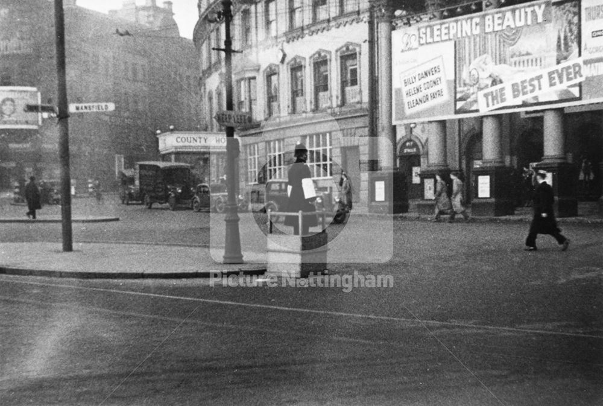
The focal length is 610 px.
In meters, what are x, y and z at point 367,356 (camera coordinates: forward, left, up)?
(5.25, -0.57, -1.31)

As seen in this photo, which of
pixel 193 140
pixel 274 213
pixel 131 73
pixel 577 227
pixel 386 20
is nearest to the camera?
pixel 274 213

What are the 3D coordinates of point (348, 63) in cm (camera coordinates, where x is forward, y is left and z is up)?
(3109, -237, 707)

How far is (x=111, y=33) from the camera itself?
2106cm

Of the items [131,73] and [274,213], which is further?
[131,73]

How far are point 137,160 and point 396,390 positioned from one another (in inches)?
1471

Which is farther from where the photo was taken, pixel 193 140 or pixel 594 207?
pixel 193 140

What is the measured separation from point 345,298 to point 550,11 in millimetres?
17574

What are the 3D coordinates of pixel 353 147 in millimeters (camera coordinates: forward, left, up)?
(30906, -2600, 2797)

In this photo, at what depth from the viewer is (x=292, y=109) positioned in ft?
103

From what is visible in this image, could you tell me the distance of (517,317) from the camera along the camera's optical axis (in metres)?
6.73

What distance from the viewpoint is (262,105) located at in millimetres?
32062

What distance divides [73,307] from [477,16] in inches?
798

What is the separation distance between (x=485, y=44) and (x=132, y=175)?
29692mm

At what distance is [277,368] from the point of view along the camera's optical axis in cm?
492

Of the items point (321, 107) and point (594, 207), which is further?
point (321, 107)

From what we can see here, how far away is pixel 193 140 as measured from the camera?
125 ft

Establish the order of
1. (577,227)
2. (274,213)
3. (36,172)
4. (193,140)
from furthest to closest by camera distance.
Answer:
(36,172) > (193,140) > (577,227) > (274,213)

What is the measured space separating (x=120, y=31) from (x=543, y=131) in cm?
1891

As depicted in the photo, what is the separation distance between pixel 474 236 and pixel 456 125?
14664 mm

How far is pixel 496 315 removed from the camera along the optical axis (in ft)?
22.5

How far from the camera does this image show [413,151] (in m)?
30.3

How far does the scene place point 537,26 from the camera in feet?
71.7
